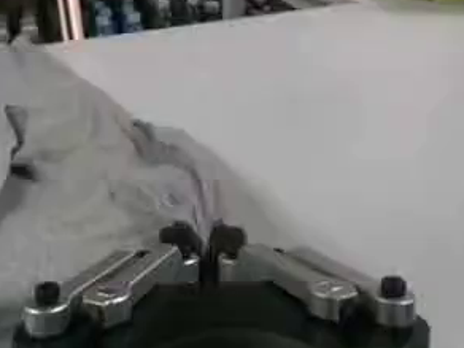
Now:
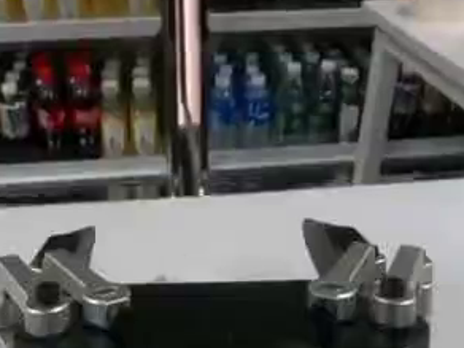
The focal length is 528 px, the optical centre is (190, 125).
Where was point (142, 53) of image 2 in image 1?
[27, 6]
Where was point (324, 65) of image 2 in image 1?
[190, 0]
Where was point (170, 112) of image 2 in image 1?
hidden
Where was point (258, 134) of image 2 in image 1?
hidden
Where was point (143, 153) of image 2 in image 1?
hidden
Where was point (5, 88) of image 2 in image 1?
out of view
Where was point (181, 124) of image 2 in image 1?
hidden
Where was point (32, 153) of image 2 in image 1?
out of view
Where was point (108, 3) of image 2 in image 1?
out of view
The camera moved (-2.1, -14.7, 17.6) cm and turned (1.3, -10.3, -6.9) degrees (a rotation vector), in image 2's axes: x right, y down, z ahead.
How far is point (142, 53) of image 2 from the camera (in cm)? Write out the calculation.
Same point in image 1: (27, 6)
Lens distortion: small
With the camera's turn undone = (27, 6) rotated by (-1.3, 10.3, 6.9) degrees = (141, 10)
Shift in y = 10 - 53 = -43 px
Pixels from centre = 10 - 125 = -115 px
Depth = (focal length * move down - pixels from centre * move ahead) / shift = (528 * (-14.7) - (-115) * 17.6) / (-43) = (-7761.6 - (-2024)) / (-43) = -5737.6 / (-43) = 133.4 cm
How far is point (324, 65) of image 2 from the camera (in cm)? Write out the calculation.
Same point in image 1: (190, 0)
Lens distortion: small
With the camera's turn undone = (190, 0) rotated by (-1.3, 10.3, 6.9) degrees = (300, 17)
Shift in y = 17 - 65 = -48 px
Pixels from centre = 17 - 125 = -108 px
Depth = (focal length * move down - pixels from centre * move ahead) / shift = (528 * (-14.7) - (-108) * 17.6) / (-48) = (-7761.6 - (-1900.8)) / (-48) = -5860.8 / (-48) = 122.1 cm
